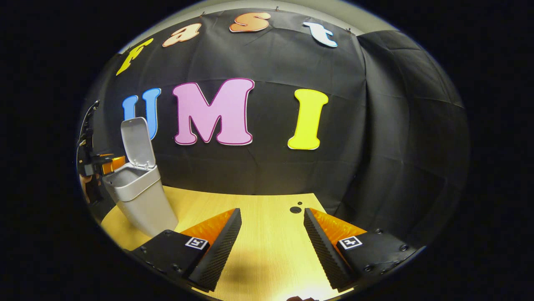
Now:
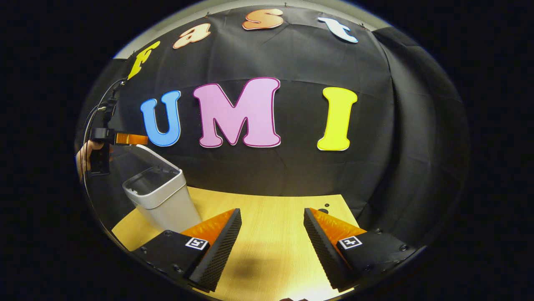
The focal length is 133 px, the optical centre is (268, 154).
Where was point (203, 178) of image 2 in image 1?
[177, 175]
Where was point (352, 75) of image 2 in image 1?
[326, 79]
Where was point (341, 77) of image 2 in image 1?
[314, 80]
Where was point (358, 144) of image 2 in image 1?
[329, 143]
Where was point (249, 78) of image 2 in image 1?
[226, 79]
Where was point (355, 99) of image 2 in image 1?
[326, 101]
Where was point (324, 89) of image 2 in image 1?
[296, 91]
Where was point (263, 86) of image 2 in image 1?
[238, 86]
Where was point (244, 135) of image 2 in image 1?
[217, 133]
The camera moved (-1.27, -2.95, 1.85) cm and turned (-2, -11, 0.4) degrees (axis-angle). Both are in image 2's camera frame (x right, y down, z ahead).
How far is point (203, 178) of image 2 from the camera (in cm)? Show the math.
In image 1: (177, 175)
Lens distortion: too large to triangulate
Depth: about 66.4 cm
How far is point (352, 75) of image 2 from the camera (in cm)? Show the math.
In image 1: (326, 79)
Lens distortion: too large to triangulate
Depth: about 40.0 cm
